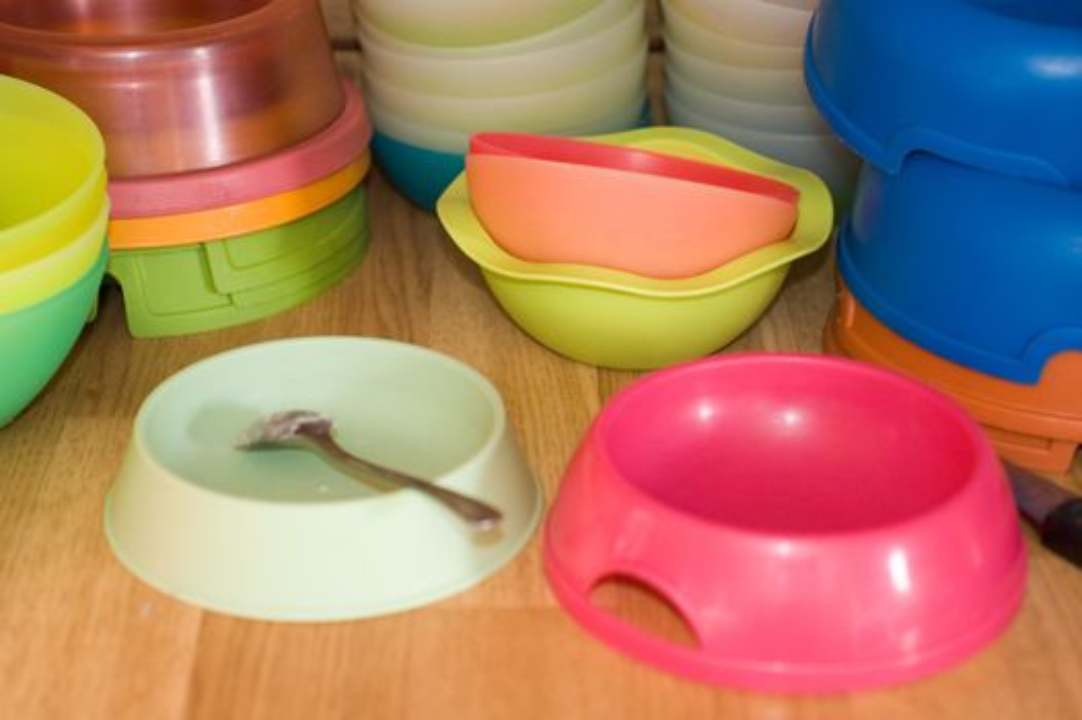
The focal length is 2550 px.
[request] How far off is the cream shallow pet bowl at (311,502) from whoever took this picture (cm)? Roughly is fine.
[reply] The depth at the cream shallow pet bowl at (311,502) is 104 centimeters.
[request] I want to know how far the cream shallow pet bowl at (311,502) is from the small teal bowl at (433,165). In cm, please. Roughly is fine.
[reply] The distance of the cream shallow pet bowl at (311,502) from the small teal bowl at (433,165) is about 32 centimeters.
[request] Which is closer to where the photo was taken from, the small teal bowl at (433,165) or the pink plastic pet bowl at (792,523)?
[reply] Between the small teal bowl at (433,165) and the pink plastic pet bowl at (792,523), the one more in the foreground is the pink plastic pet bowl.
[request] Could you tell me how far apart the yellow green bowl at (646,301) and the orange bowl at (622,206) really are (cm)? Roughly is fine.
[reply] The vector from the yellow green bowl at (646,301) to the orange bowl at (622,206) has a length of 5 centimeters.
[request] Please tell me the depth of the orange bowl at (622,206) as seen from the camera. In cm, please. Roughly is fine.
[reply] The z-distance from the camera to the orange bowl at (622,206) is 115 centimeters.
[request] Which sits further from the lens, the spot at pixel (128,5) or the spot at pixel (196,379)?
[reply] Of the spot at pixel (196,379) and the spot at pixel (128,5), the camera is farther from the spot at pixel (128,5).
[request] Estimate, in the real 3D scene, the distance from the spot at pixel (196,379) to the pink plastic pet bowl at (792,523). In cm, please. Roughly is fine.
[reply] The distance from the spot at pixel (196,379) to the pink plastic pet bowl at (792,523) is 28 centimeters.
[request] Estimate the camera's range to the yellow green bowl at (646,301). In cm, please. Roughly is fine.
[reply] The yellow green bowl at (646,301) appears at a camera distance of 116 centimeters.
